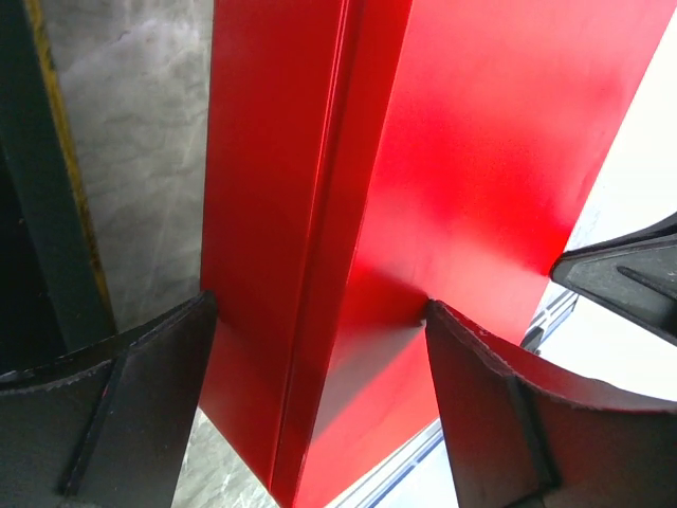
### Give me the range from the camera to the surface at x=99, y=105.
Roughly 11.1 cm from the viewpoint.

### Roughly how far is the surface at x=99, y=105 from the surface at x=189, y=119 in the actual scene?
2.6 cm

### What is the depth value of the surface at x=132, y=280?
That's 13.7 cm.

### Tell me the distance from the viewpoint to the surface at x=189, y=119.
Depth: 13.0 cm.

